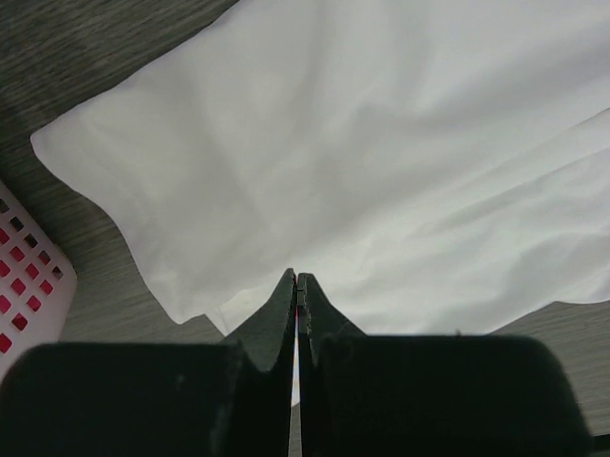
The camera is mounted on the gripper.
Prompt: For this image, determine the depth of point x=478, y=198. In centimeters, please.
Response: approx. 18 centimeters

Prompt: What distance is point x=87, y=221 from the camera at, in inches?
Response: approx. 8 inches

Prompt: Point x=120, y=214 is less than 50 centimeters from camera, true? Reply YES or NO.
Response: YES

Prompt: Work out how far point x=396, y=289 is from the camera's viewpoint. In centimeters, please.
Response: approx. 22 centimeters

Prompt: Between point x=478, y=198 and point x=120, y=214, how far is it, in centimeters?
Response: approx. 18 centimeters

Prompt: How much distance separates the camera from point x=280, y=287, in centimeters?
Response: approx. 12 centimeters

